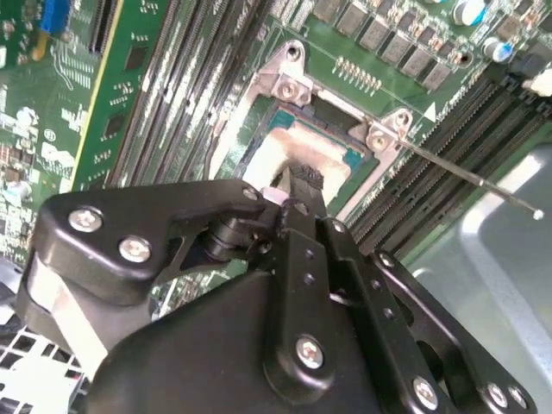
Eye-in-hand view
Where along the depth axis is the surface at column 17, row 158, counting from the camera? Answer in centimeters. Around 16.7 cm.
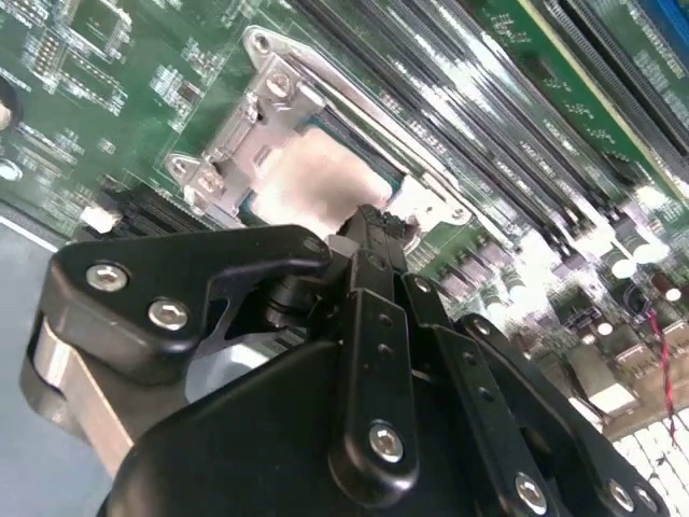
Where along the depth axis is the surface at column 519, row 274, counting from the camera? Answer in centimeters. Around 18.4 cm.
